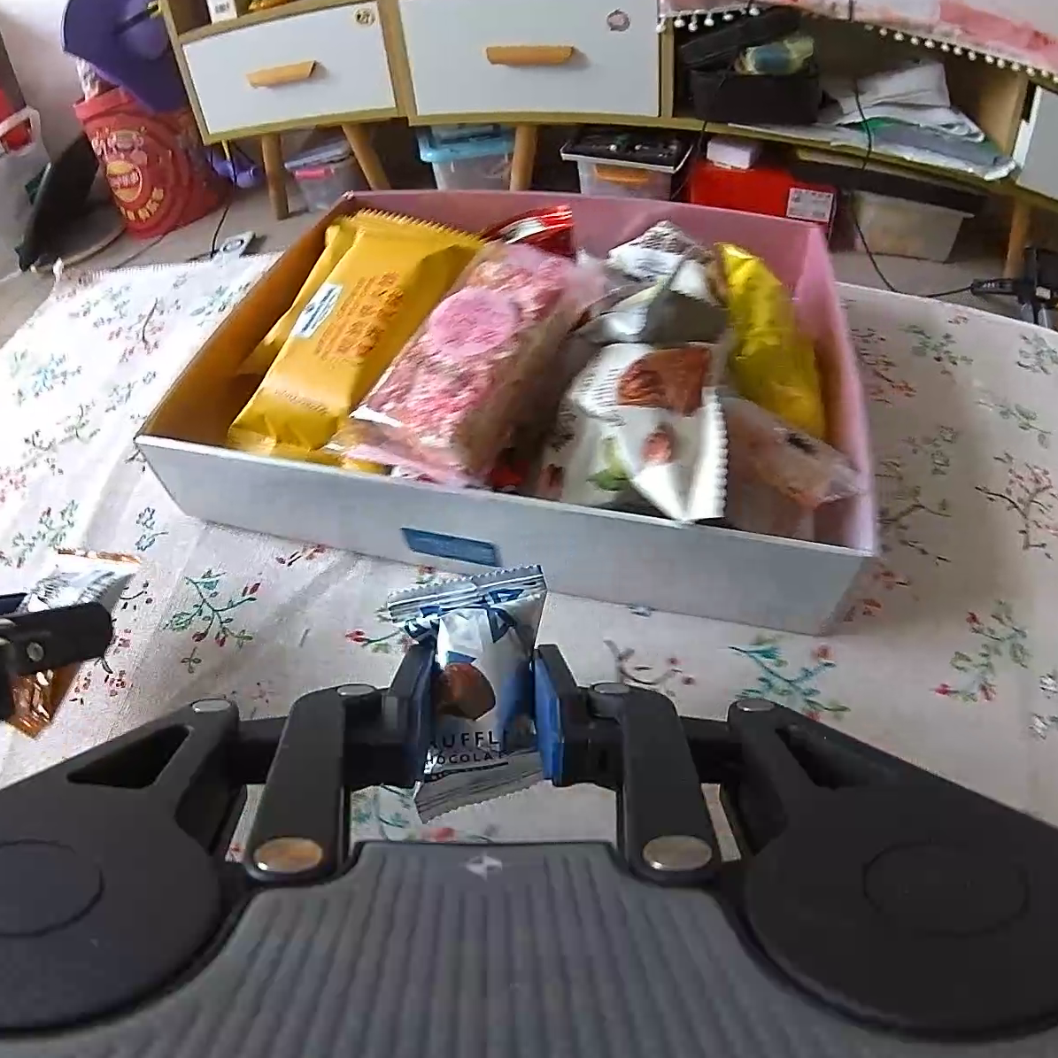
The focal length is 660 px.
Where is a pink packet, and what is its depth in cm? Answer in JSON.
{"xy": [444, 408], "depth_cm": 18.8}
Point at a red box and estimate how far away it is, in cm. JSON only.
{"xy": [760, 189], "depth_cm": 83.4}
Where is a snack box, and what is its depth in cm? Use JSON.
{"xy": [637, 560], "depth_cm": 18.5}
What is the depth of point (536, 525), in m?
0.185
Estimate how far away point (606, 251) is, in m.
0.311
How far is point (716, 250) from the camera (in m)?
0.250
